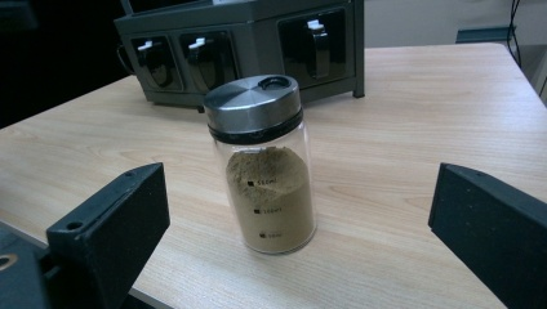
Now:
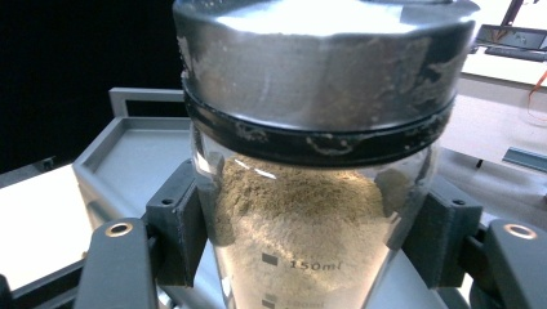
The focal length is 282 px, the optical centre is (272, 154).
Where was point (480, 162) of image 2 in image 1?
hidden
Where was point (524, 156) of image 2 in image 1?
[472, 32]
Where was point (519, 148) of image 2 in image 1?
[467, 27]
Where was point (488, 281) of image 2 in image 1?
on the gripper
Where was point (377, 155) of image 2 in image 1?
on the gripper
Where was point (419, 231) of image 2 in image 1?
on the gripper
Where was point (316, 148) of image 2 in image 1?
moved
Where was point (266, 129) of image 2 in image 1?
moved
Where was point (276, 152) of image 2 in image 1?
on the gripper
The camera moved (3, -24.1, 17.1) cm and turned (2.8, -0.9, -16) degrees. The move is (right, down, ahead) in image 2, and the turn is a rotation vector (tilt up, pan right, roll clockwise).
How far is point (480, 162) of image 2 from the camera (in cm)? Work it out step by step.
Match in image 1: hidden, so can't triangulate
Depth ≈ 184.6 cm
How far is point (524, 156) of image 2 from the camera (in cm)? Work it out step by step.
Match in image 1: (472, 32)
Lens distortion: small
Without the rotation = (472, 32) rotated by (-2.8, 0.9, 16) degrees = (500, 106)
Parallax in y = 106 - 156 = -50 px
Pixels from centre = 106 - 154 = -48 px
Depth = (focal length · move down - pixels from centre · move ahead) / parallax = (282 · (-24.1) - (-48) · 17.1) / (-50) = (-6796.2 - (-820.8)) / (-50) = -5975.4 / (-50) = 119.5 cm
